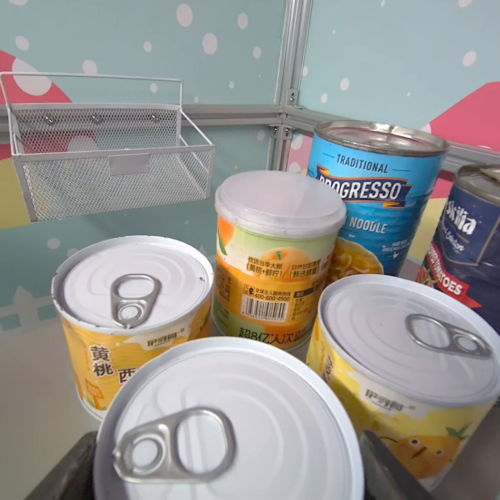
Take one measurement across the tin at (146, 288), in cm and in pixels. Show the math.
Physical size ≈ 7.7 cm
Edges: (69, 350), (196, 250)
Size in pixels = √((196 - 69)² + (350 - 250)²) = 162 px
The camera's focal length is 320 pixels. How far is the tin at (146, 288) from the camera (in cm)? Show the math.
Depth = focal length × physical size / size in pixels = 320 × 7.7 / 162 = 15.2 cm
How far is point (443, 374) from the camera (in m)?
0.120
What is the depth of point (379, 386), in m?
0.115
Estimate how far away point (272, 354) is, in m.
0.120
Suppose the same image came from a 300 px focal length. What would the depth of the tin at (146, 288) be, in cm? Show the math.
Depth = focal length × physical size / size in pixels = 300 × 7.7 / 162 = 14.3 cm
